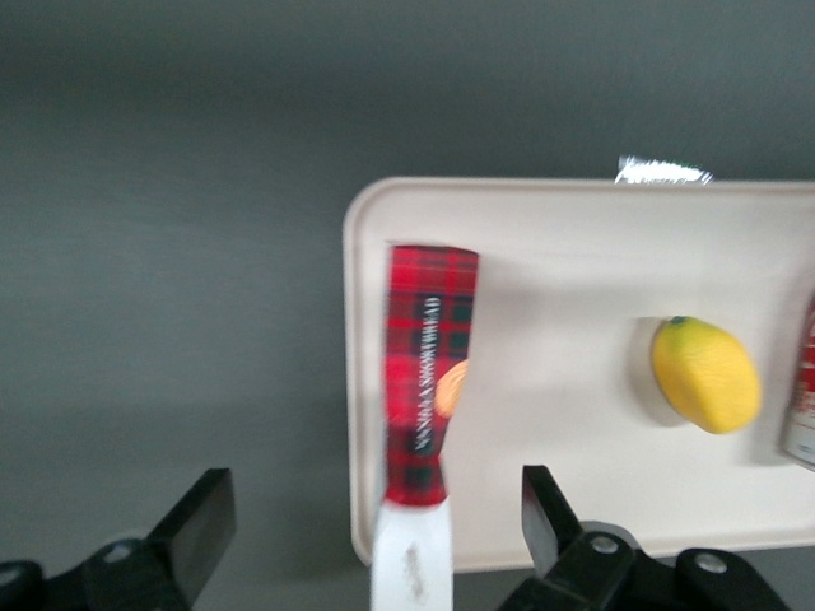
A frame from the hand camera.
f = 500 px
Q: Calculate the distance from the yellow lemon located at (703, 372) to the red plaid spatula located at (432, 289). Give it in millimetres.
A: 200
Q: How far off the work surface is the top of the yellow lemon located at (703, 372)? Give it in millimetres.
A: 52
